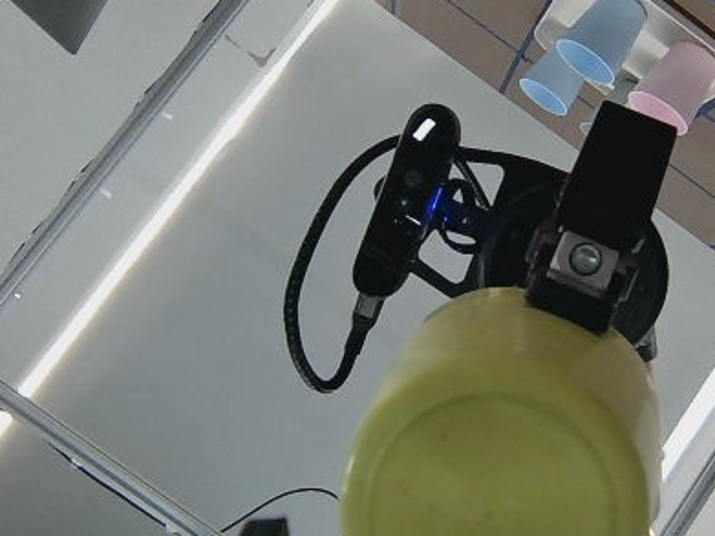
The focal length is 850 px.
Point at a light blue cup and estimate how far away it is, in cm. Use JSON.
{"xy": [598, 42], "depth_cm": 91.8}
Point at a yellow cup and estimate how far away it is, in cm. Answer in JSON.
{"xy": [501, 476], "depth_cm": 17.8}
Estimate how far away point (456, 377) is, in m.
0.180
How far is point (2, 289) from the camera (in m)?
1.476
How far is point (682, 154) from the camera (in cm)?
125.2
